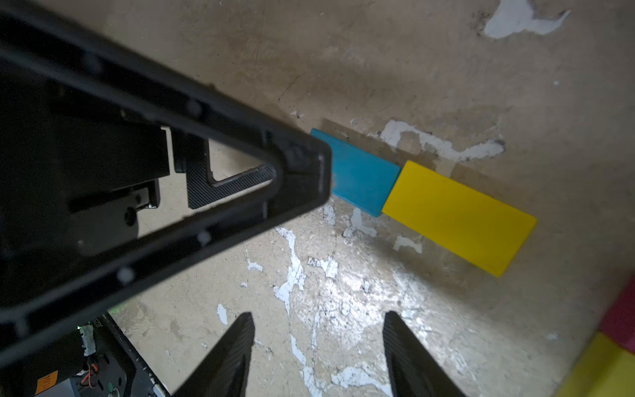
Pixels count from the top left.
- the grey-blue block at (364,175) side relative to gripper (left/right): right
- tool-frame planar TCP move to the yellow block at (466,221) (m; positive means right and down): (0.072, -0.030)
- tool tip to the grey-blue block at (364,175) along axis (m): 0.058
